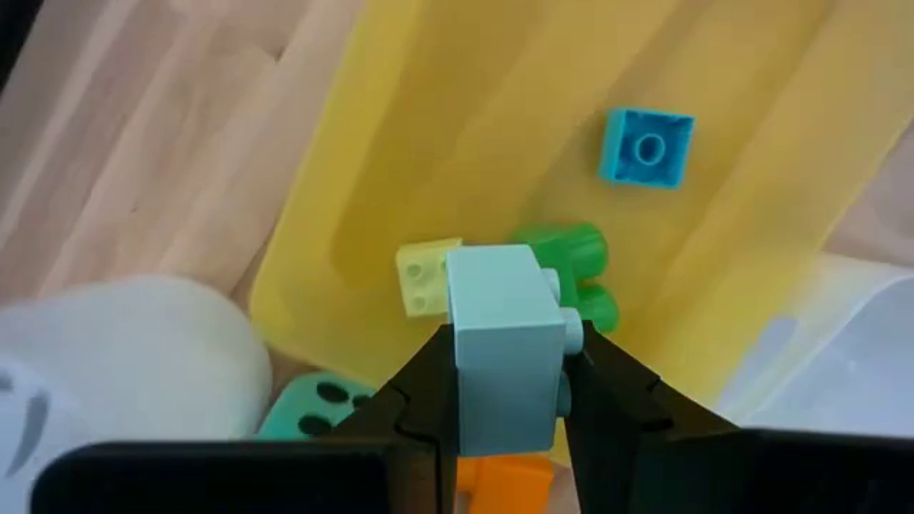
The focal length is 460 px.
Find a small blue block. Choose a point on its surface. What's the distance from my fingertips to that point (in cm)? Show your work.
Where the fingertips would meet: pixel (504, 342), depth ≈ 11.0 cm
Small blue block: pixel (649, 134), depth ≈ 20.1 cm
Ahead = object depth - fingertip depth = 20.1 - 11.0 = 9.1 cm
Right of the fingertips ≈ 7.2 cm
Down from the fingertips ≈ -7.4 cm
Distance = sqrt(ahead^2 + right^2 + down^2) = sqrt(9.1^2 + 7.2^2 + (-7.4)^2) = 13.8 cm
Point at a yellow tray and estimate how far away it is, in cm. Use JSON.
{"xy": [454, 152], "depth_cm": 22.8}
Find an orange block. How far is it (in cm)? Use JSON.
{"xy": [506, 483], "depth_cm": 24.3}
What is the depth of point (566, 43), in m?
0.215
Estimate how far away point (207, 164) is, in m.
0.230
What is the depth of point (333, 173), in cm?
23.1
